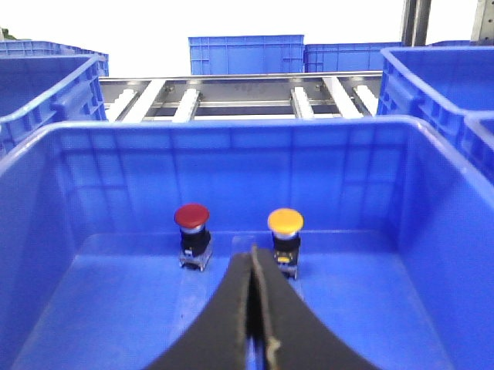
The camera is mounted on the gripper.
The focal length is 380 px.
Q1. From the camera's view, can you rule out the dark red button at (191, 215) being to the right of the yellow button at (285, 221)?
A. no B. yes
A1. B.

Q2. If I crop a thin strip at a time from the right side, which of the yellow button at (285, 221) or the dark red button at (191, 215) stays in the picture longer?
A. the dark red button B. the yellow button
A2. A.

